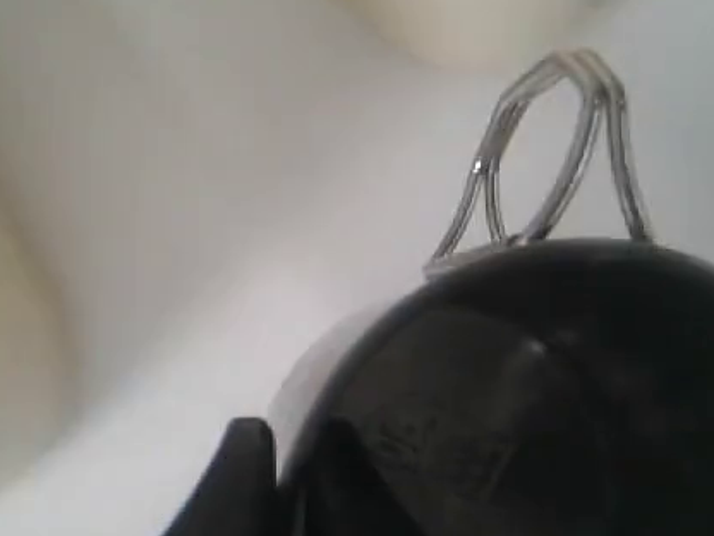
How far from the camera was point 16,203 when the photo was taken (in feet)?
0.95

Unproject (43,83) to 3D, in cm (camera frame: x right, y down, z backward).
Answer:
(-11.4, -6.7, -29.8)

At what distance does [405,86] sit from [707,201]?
10.1 centimetres

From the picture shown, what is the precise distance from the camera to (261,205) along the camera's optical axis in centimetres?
28.5

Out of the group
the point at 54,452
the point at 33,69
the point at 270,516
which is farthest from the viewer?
the point at 33,69

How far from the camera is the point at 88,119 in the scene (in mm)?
295

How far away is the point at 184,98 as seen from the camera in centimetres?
29.3

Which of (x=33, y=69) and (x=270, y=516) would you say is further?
(x=33, y=69)

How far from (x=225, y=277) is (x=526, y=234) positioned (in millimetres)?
99

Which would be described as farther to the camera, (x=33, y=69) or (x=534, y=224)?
(x=33, y=69)

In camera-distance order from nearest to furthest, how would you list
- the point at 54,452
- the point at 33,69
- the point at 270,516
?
the point at 270,516, the point at 54,452, the point at 33,69

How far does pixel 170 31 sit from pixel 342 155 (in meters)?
0.08

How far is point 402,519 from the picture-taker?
0.296ft

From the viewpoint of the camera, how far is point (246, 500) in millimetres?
91

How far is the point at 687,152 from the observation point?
0.909 feet

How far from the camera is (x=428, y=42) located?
24.7 cm

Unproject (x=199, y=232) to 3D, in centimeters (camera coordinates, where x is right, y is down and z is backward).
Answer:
(-5.4, -1.2, -28.5)

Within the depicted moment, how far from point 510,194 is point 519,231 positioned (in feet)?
0.04

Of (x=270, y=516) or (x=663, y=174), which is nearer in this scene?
(x=270, y=516)

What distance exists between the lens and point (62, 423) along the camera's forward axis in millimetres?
271

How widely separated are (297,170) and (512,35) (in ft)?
0.28

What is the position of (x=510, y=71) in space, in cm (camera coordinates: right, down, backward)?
(4.9, -6.3, -27.6)
